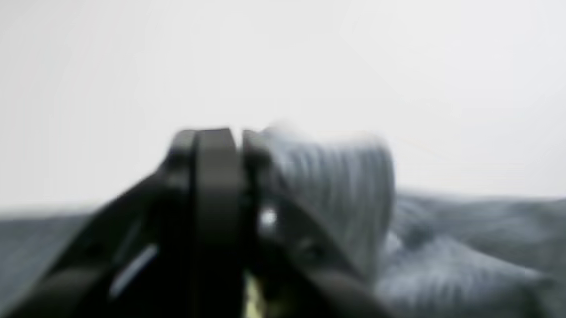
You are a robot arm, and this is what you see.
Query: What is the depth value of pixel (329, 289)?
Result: Roughly 80 mm.
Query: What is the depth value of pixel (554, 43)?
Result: Roughly 282 mm.
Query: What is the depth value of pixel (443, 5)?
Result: Roughly 290 mm.
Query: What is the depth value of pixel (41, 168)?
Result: Roughly 251 mm.
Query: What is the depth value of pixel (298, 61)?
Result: Roughly 276 mm.
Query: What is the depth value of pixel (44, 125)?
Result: Roughly 260 mm.
